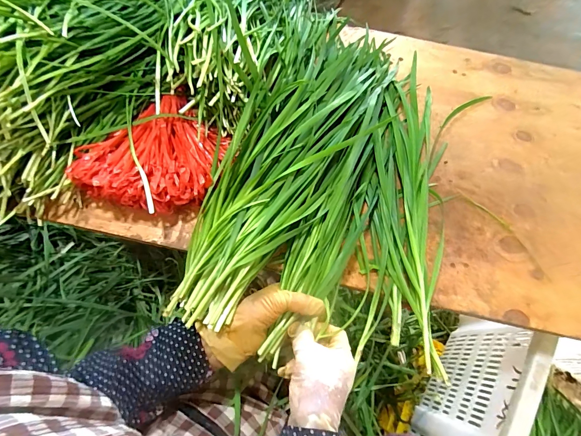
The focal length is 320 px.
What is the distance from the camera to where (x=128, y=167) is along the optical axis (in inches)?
15.45

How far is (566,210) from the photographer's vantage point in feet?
1.538

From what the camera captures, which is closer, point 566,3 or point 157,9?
point 157,9

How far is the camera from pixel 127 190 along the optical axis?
14.87 inches

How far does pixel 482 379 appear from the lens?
1.904ft

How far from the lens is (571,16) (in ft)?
5.262

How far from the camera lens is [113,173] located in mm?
385

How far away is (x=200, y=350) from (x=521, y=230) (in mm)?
453

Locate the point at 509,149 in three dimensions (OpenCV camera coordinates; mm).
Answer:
(341, -107, 501)

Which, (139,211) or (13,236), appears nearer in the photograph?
(139,211)

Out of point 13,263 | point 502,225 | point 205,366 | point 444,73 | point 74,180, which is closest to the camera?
point 205,366

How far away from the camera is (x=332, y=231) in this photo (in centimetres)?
40.1

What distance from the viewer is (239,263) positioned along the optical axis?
0.346m

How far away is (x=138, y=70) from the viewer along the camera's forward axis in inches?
17.83

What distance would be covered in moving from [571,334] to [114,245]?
0.944m

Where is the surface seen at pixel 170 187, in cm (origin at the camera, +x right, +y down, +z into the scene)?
(-14.8, -3.8, 38.8)

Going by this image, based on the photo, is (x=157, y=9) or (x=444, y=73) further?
(x=444, y=73)

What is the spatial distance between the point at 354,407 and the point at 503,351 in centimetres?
28.5

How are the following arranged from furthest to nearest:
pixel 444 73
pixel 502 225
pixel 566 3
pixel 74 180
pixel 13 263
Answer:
pixel 566 3
pixel 13 263
pixel 444 73
pixel 502 225
pixel 74 180

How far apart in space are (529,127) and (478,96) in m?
0.093

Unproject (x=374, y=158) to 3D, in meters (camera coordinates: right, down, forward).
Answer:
(0.121, -0.087, 0.461)

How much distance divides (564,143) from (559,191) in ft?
0.309

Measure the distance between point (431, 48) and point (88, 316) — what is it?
840 mm
